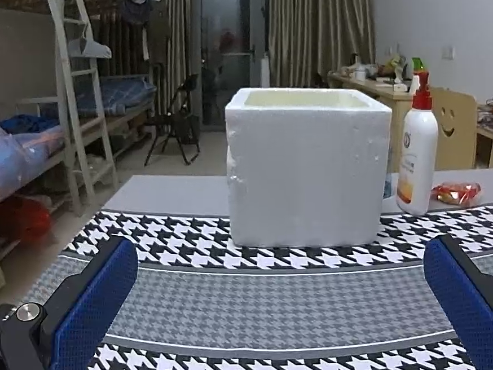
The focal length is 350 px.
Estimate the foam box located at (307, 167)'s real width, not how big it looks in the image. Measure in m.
0.169
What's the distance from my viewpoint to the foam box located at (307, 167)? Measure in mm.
356
